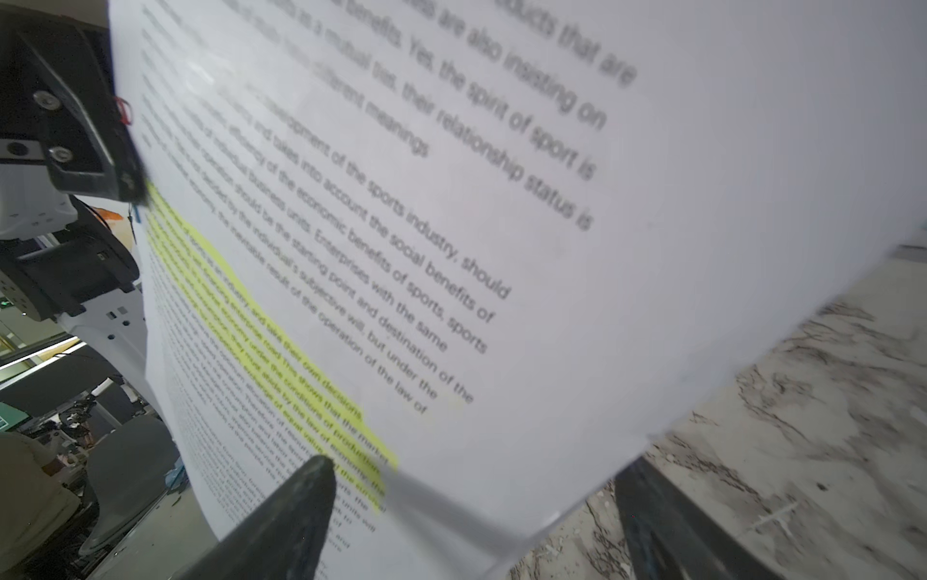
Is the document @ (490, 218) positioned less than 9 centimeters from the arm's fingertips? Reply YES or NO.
YES
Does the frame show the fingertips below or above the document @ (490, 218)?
below
